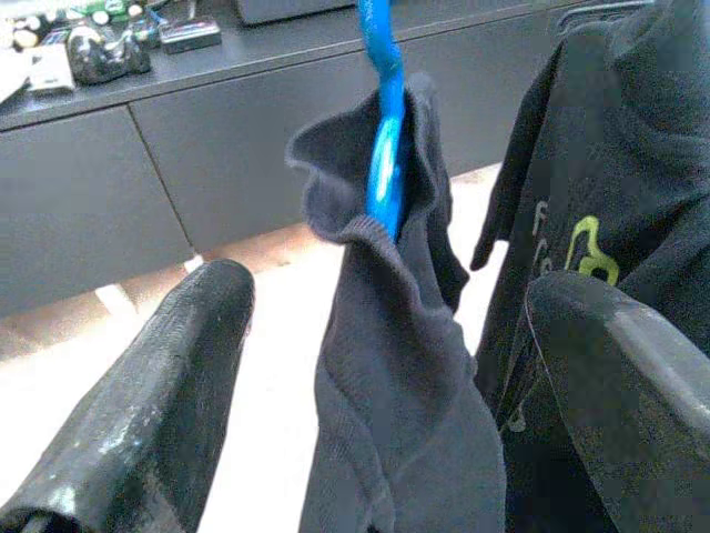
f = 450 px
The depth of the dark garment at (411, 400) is 0.11 m.
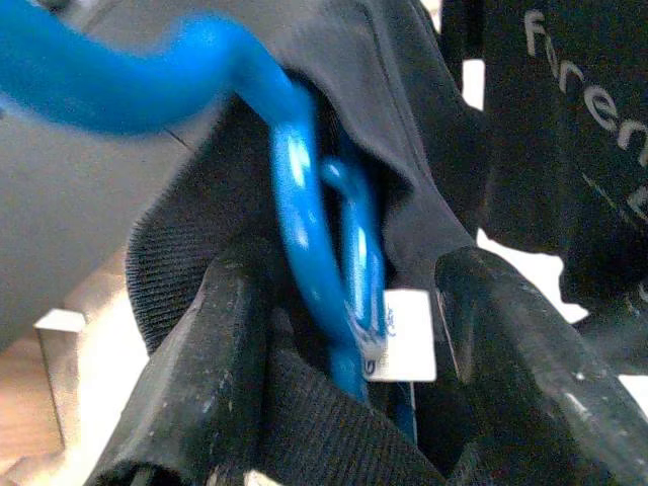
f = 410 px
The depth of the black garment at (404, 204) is 0.12 m.
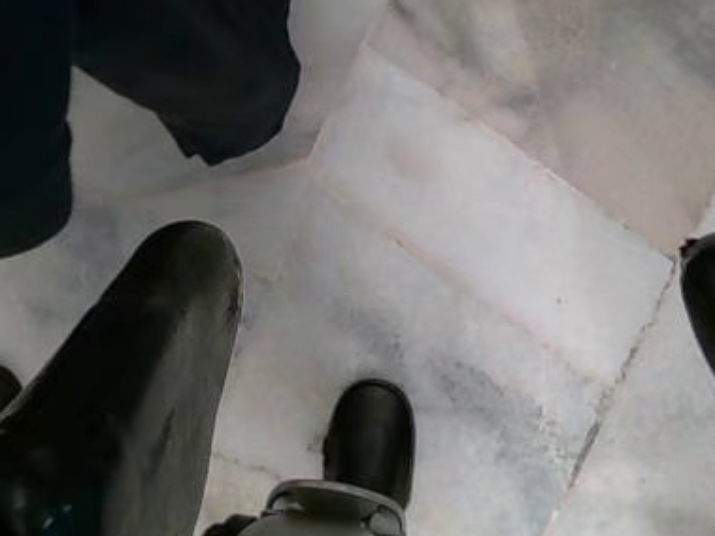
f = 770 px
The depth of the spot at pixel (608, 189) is 0.62 m.
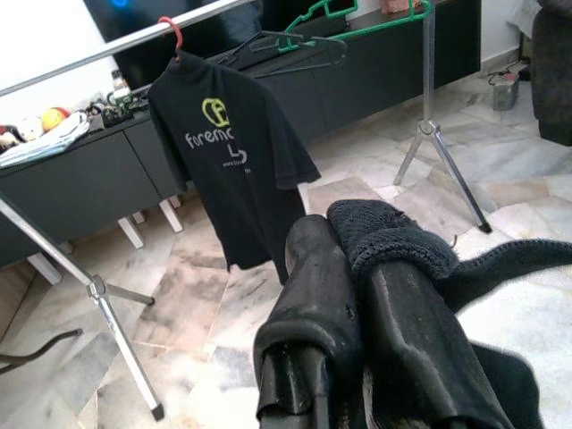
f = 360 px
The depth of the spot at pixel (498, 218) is 1.14 m.
